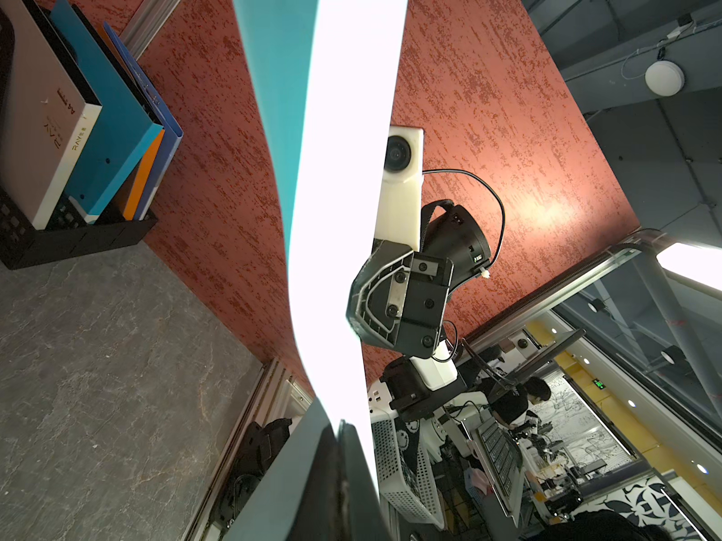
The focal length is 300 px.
Estimate the camera's range to the surface at (231, 377).

Roughly 0.709 m.

How much farther from the viewer is the surface at (172, 383) than the surface at (290, 448)?

Roughly 0.485 m.

Is it the surface at (360, 373) or the surface at (150, 260) that's farther from the camera?

The surface at (150, 260).

